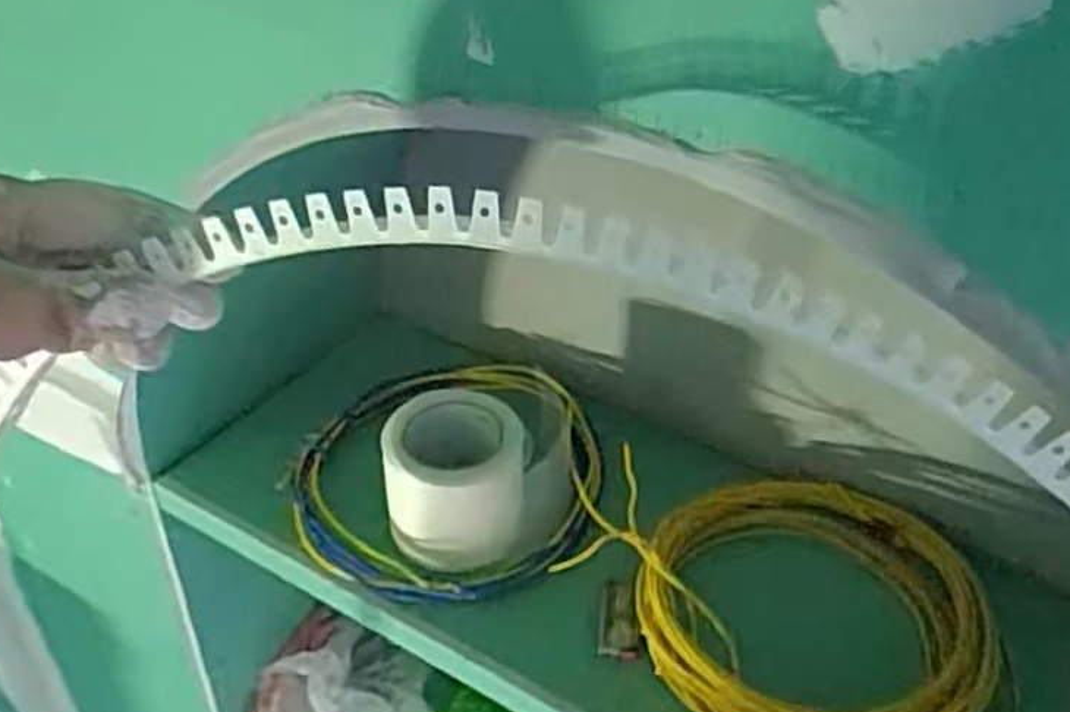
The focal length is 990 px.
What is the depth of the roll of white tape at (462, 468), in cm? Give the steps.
Edge pixels: (452, 387), (452, 571)
Physical size: about 14.9 cm
Size in pixels = 571 - 387 = 184 px
Distance from the camera = focal length * physical size / size in pixels = 990 * 14.9 / 184 = 80.2 cm
